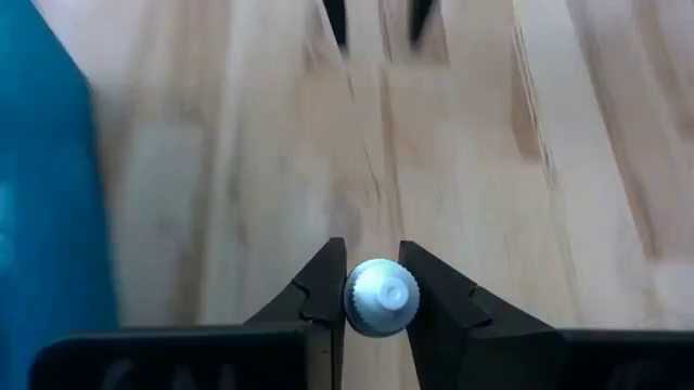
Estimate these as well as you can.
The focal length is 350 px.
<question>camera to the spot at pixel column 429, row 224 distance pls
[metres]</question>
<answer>0.178m.</answer>
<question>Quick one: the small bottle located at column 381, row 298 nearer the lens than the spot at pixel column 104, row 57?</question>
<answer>Yes.</answer>
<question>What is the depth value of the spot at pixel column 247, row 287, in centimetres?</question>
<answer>16.2cm.</answer>
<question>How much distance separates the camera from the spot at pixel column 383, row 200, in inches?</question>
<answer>7.1in.</answer>
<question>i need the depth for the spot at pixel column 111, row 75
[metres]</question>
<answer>0.196m.</answer>
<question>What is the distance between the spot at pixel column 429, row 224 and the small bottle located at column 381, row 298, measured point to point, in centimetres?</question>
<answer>10.7cm.</answer>
